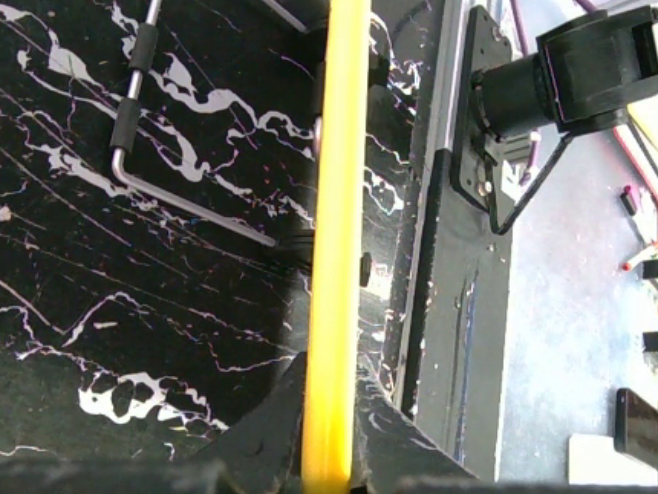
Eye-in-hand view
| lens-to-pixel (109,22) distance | 30.6 centimetres. |
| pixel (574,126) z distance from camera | 49.0 centimetres. |
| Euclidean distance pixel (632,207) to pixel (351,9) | 86.8 centimetres. |
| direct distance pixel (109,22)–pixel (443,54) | 31.8 centimetres. |
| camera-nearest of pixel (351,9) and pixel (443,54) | Pixel (351,9). |
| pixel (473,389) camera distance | 48.9 centimetres. |
